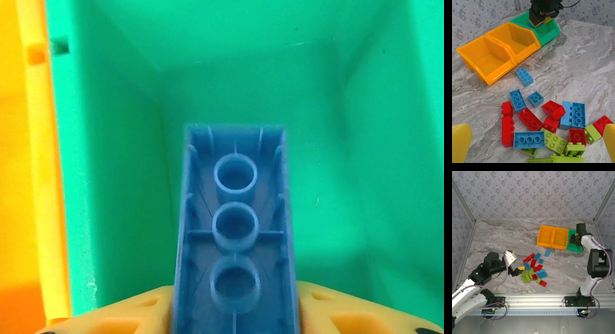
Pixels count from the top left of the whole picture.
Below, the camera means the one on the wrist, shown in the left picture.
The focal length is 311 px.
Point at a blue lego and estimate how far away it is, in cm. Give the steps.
Position in the image: (234, 238)
Edges: (179, 235), (291, 238)
Size in pixels = √((291 - 179)² + (238 - 235)²) = 112 px
True size ≈ 3.2 cm
Distance from the camera = focal length × true size / size in pixels = 311 × 3.2 / 112 = 8.9 cm
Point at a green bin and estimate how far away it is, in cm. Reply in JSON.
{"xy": [357, 150], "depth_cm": 14.7}
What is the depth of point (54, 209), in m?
0.097
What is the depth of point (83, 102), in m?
0.097
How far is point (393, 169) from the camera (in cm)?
11.1
